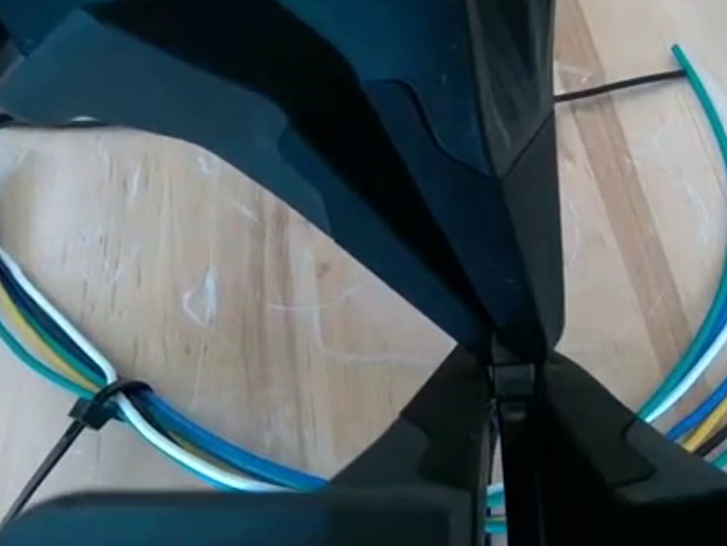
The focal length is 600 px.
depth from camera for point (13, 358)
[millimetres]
About 185 millimeters

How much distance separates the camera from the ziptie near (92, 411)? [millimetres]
About 170 millimeters

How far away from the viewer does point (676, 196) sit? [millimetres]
About 167 millimeters

